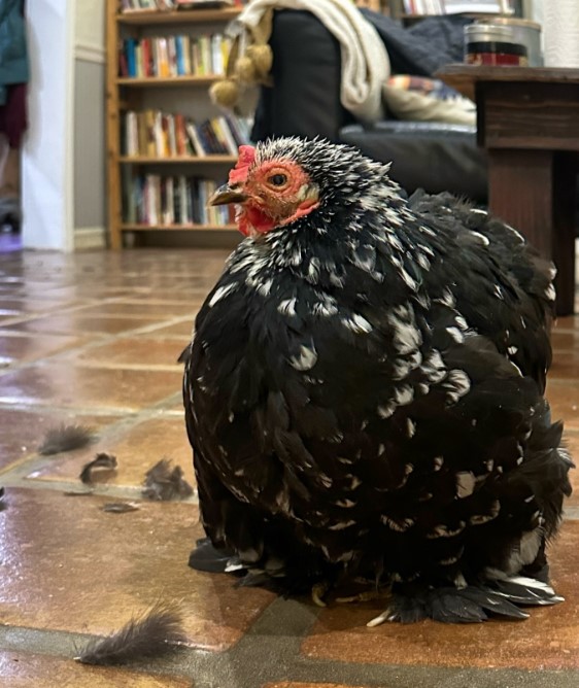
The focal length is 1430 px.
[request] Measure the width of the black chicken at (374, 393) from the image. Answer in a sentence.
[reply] The black chicken at (374, 393) is roughly 19.8cm across.
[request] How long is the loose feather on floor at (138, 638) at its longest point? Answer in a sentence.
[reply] In the real world, the longest dimension of the loose feather on floor at (138, 638) is about 5.9cm.
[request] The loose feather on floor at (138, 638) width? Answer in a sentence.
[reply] A grasp on the loose feather on floor at (138, 638) requires a jaw opening of about 2.1cm.
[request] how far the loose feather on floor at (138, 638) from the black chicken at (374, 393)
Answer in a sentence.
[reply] The estimated distance from the black chicken at (374, 393) to the loose feather on floor at (138, 638) is 18.0cm.
